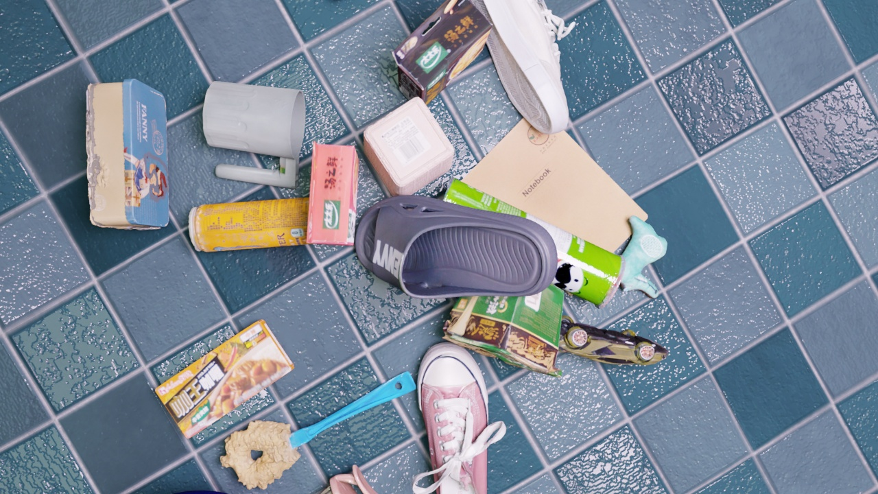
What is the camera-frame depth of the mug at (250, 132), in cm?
76.5
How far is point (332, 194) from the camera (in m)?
0.718
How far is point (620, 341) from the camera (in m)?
0.766
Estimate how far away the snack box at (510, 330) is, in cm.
74.9
